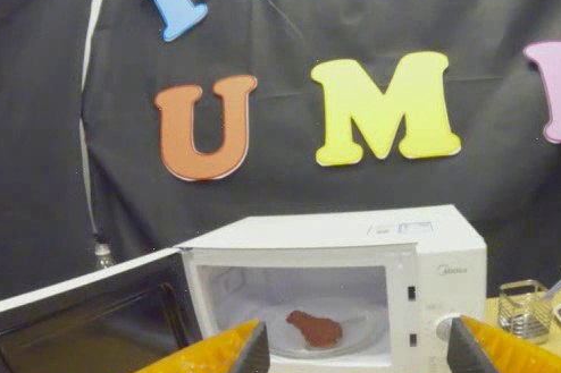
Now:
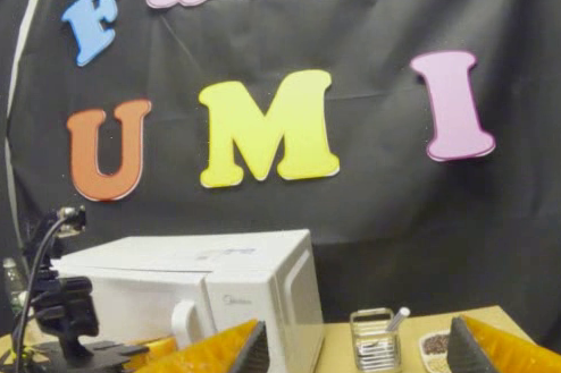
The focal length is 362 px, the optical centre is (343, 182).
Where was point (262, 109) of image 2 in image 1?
[381, 88]
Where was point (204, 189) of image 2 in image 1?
[320, 168]
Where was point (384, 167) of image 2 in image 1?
[503, 147]
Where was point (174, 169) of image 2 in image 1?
[284, 147]
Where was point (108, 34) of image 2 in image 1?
[199, 9]
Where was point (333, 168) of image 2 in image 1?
[454, 147]
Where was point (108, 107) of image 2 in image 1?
[205, 82]
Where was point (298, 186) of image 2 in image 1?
[418, 165]
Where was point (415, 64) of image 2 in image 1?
[528, 51]
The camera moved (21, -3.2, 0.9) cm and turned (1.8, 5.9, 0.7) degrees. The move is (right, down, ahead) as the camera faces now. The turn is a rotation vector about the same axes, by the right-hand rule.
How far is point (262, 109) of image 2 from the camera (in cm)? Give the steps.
In image 1: (381, 88)
Lens distortion: too large to triangulate
Estimated depth ~ 88.8 cm
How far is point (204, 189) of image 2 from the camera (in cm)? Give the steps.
In image 1: (320, 168)
Lens distortion: too large to triangulate
Estimated depth ~ 88.5 cm
